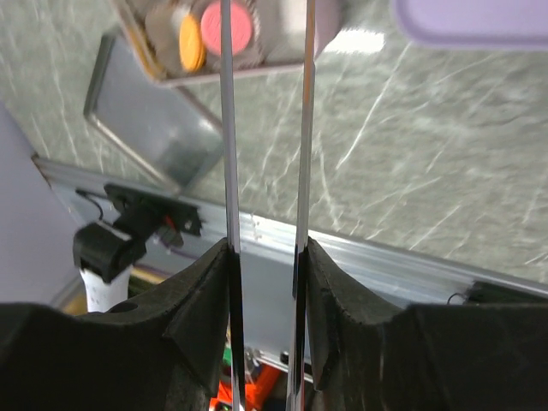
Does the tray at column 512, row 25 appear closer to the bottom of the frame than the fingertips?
No.

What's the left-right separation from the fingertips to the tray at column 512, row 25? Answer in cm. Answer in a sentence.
With respect to the gripper tips, the lateral displacement of the tray at column 512, row 25 is 16.5cm right.

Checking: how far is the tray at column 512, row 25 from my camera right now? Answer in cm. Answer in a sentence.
The distance from the camera to the tray at column 512, row 25 is 23.1cm.

